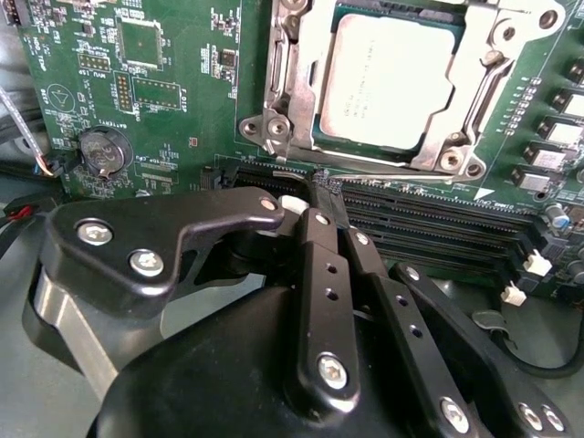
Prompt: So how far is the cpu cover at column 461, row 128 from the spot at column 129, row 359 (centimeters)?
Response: Somewhere around 12.9 centimeters.

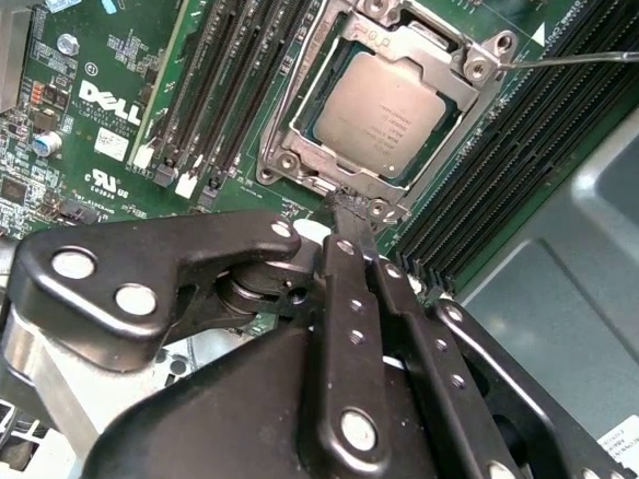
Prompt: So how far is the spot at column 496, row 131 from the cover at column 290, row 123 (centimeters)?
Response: Somewhere around 8.7 centimeters.

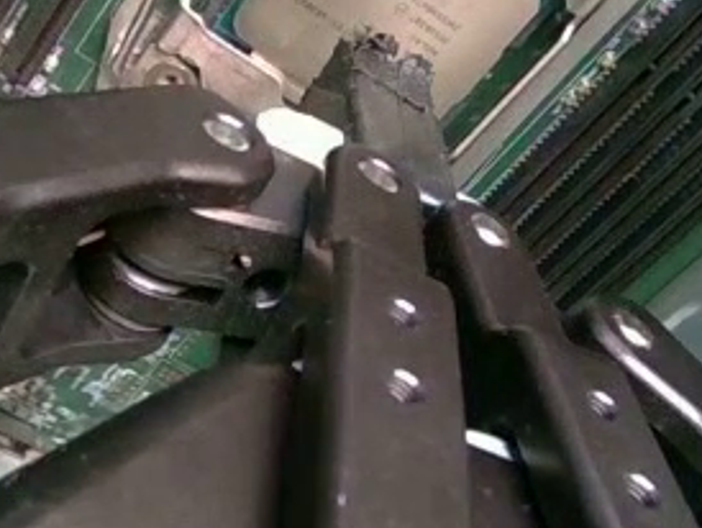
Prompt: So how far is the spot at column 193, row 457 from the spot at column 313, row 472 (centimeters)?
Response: Somewhere around 0.9 centimeters.

